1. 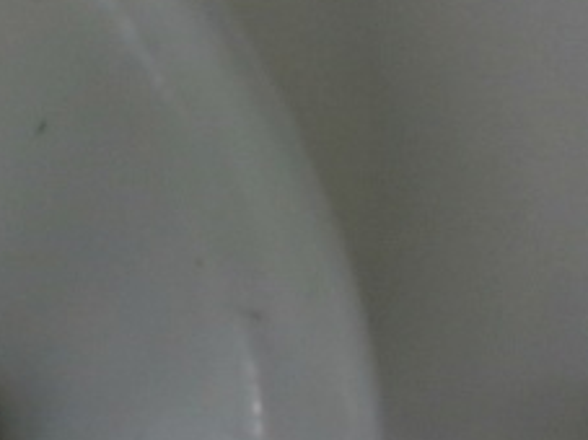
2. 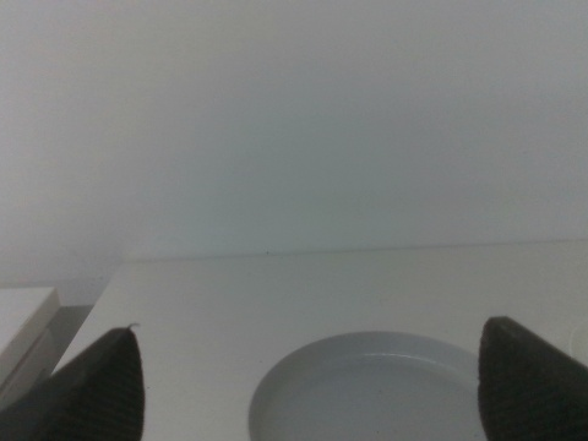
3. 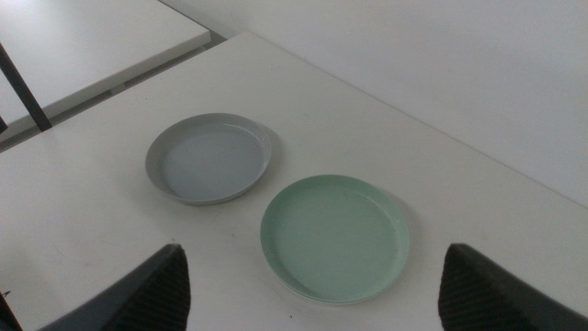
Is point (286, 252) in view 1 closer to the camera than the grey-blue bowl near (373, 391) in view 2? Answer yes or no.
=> Yes
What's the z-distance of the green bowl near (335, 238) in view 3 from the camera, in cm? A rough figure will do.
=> 54 centimeters
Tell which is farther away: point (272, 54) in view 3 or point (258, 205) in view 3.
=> Point (272, 54) in view 3
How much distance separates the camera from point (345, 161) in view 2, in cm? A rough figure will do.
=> 62 centimeters
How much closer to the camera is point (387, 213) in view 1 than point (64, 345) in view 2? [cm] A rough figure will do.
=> 45 centimeters
